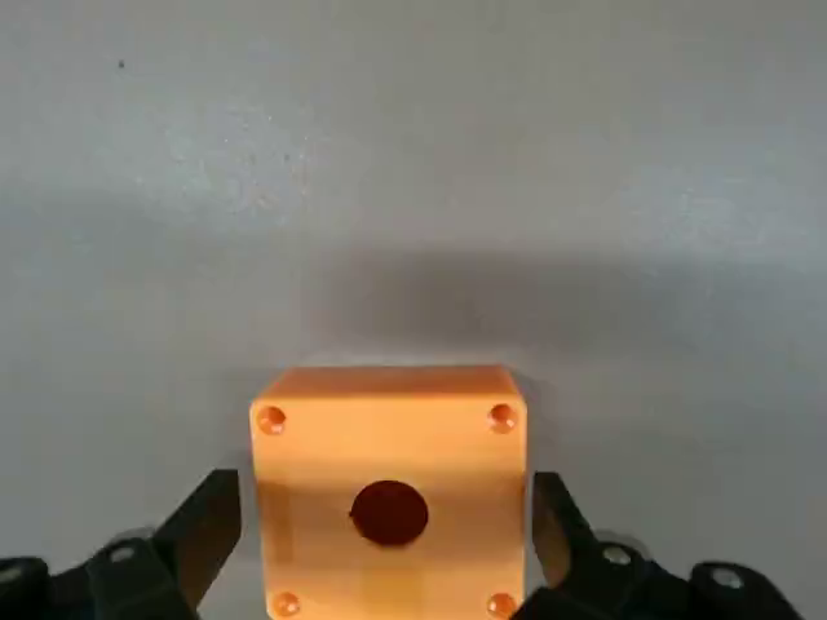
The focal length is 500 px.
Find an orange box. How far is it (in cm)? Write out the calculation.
Location: (392, 468)
Edges: (259, 493), (522, 493)
Size in pixels = 522 − 259 = 263 px
Physical size ≈ 7.2 cm
Distance from the camera = focal length × physical size / size in pixels = 500 × 7.2 / 263 = 13.7 cm
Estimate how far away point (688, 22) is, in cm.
14.9
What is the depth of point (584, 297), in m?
0.163
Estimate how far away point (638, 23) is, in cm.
15.0
